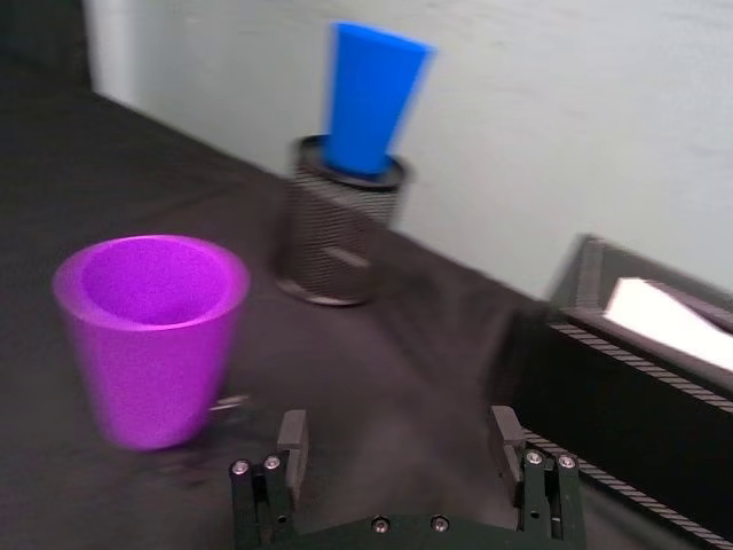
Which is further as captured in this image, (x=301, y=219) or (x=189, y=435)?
(x=301, y=219)

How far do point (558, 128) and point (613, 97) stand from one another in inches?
2.85

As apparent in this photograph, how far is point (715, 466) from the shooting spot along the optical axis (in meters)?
0.216

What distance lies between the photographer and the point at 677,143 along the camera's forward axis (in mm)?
558

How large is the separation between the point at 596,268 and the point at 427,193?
1.577 feet

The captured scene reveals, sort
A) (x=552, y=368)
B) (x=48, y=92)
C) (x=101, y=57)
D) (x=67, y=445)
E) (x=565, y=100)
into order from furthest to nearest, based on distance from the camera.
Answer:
1. (x=101, y=57)
2. (x=565, y=100)
3. (x=48, y=92)
4. (x=552, y=368)
5. (x=67, y=445)

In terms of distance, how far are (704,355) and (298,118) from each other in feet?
2.335

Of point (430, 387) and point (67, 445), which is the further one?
point (430, 387)

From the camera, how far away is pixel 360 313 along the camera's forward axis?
33.3 cm

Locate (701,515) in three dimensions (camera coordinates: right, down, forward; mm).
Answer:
(172, 123, 229)

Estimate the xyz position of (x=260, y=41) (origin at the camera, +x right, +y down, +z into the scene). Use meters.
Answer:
(-0.178, -0.397, 0.761)

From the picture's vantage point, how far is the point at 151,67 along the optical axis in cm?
89.0

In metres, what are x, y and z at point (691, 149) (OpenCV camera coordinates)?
(0.405, -0.156, 0.555)

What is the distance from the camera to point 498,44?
23.82 inches

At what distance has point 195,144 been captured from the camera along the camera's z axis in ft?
1.667

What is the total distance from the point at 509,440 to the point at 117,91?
1071 mm

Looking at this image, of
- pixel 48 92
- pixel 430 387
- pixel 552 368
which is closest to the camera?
pixel 552 368

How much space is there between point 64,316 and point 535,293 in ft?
2.099

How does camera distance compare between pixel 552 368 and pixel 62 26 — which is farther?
pixel 62 26

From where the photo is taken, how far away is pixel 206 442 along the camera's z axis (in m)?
0.218

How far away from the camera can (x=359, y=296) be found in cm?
33.7

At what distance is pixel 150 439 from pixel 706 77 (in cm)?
66.4

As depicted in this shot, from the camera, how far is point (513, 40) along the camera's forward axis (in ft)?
1.954
